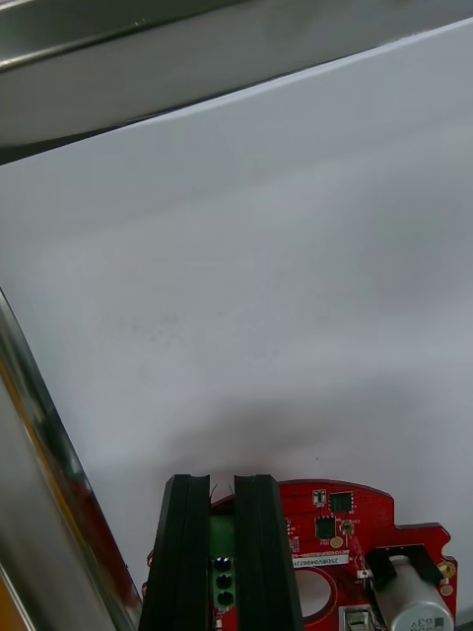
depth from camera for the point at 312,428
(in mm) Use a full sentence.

The scene depth at the point at 312,428 is 130 millimetres.

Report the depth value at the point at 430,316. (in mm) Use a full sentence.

The camera sees the point at 430,316 at a depth of 126 millimetres.

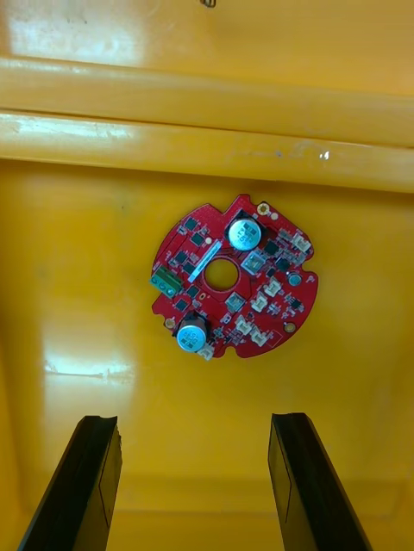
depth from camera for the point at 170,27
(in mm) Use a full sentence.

The scene depth at the point at 170,27 is 153 millimetres.

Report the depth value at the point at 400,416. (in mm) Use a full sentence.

The camera sees the point at 400,416 at a depth of 242 millimetres.

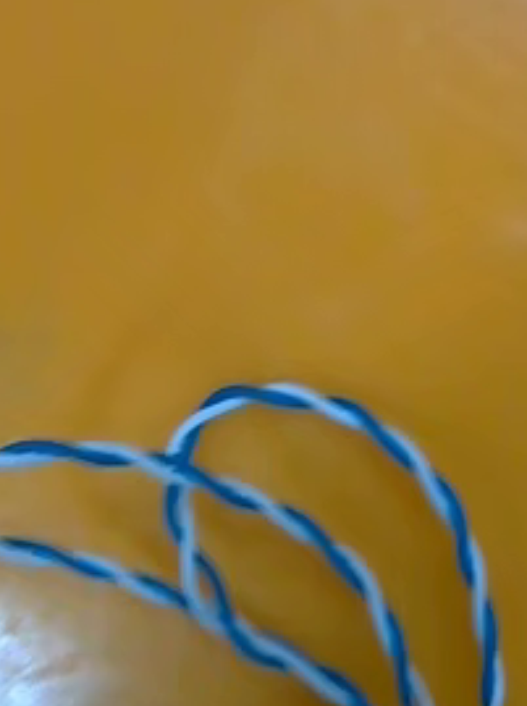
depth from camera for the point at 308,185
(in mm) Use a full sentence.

The scene depth at the point at 308,185 is 104 millimetres.

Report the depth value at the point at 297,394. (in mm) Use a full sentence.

The camera sees the point at 297,394 at a depth of 105 millimetres.

